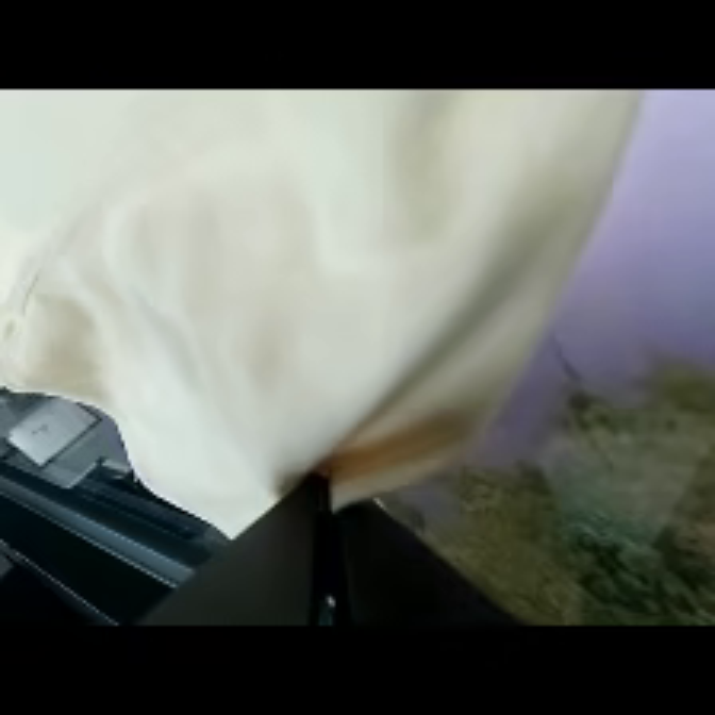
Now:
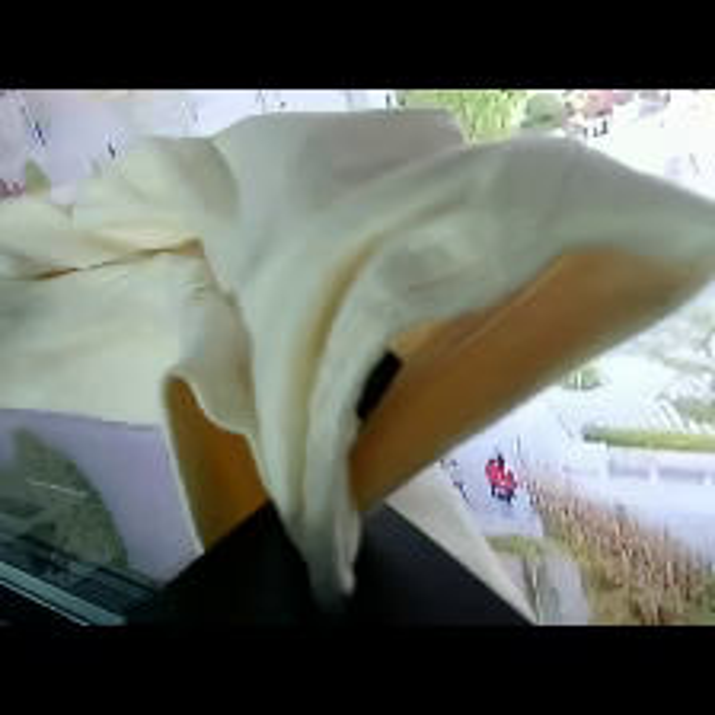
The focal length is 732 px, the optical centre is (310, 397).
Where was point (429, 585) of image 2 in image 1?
on the gripper
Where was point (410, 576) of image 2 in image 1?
on the gripper
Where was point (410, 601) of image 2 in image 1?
on the gripper
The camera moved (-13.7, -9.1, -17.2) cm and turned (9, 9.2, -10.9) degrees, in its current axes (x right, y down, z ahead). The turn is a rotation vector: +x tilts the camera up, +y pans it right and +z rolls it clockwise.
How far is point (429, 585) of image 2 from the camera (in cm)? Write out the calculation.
Match in image 1: it moves with the camera, so can't triangulate
Estimated depth: about 11.0 cm
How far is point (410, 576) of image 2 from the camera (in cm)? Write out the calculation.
Match in image 1: it moves with the camera, so can't triangulate
Estimated depth: about 11.4 cm
